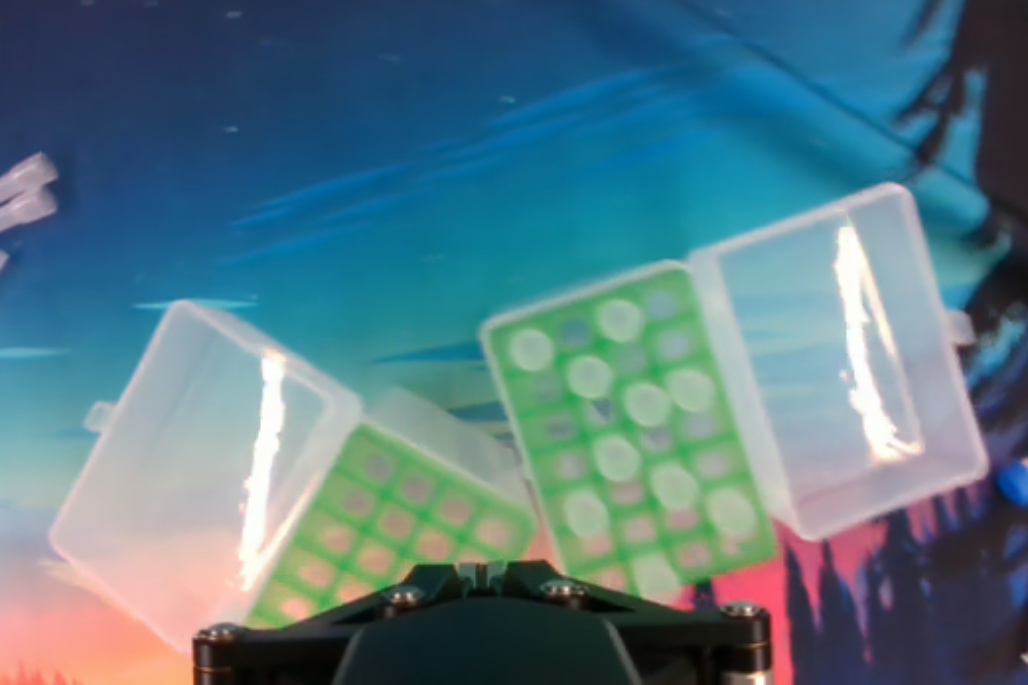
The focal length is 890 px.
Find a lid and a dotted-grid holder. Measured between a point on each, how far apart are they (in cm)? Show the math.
Lid: pixel (231, 421), depth ≈ 48.7 cm
Dotted-grid holder: pixel (598, 356), depth ≈ 34.6 cm
Difference in the image plane ≈ 18.7 cm
Depth difference = 48.7 − 34.6 = 14.1 cm
Straight-line distance = √(difference in the image plane² + depth difference²) = √(18.7² + 14.1²) = 23.4 cm
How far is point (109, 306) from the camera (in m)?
0.48
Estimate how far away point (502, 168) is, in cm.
47.5
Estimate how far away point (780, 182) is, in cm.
47.4
